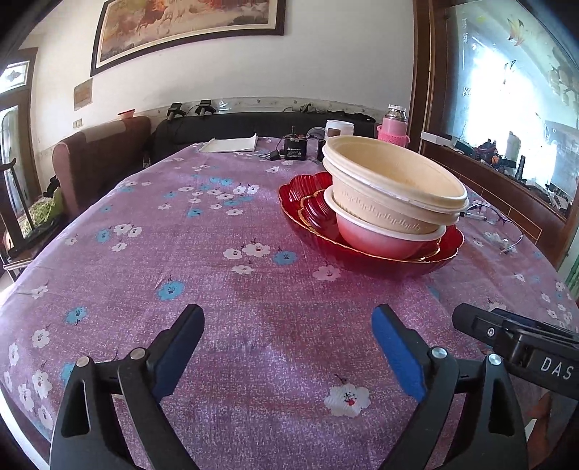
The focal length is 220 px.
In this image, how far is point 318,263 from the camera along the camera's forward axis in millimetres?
206

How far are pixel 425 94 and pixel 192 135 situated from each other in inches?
73.81

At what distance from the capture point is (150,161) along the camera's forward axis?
4.644 feet

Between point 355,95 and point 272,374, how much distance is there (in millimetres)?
2044

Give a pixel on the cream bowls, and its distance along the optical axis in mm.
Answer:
[394,192], 133 mm

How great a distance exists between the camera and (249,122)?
144.7 centimetres

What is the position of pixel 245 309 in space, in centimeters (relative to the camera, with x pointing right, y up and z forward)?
(-3.0, -4.7, 15.0)

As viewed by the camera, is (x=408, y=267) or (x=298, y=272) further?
(x=298, y=272)

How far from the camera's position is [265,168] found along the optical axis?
0.438 meters

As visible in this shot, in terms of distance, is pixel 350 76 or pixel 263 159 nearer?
pixel 263 159

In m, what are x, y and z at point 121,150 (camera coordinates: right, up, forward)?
(-1.181, 0.655, 1.139)

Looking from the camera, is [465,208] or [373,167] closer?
[465,208]

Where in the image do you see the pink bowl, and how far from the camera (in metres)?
(384, 240), 0.168 metres

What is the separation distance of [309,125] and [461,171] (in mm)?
1099

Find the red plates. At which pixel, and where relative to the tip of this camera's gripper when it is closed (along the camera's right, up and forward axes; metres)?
(308, 208), offset (0.022, 0.073, 0.114)

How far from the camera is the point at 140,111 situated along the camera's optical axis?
55.40 inches

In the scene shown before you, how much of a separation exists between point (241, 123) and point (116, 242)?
1526 mm

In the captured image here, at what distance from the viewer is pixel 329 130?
1.693ft

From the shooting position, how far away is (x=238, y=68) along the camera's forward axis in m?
1.347

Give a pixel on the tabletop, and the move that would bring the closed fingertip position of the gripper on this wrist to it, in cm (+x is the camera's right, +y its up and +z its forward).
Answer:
(109, 260), offset (-18.8, 1.6, 4.7)

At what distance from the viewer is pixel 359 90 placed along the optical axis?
1509mm
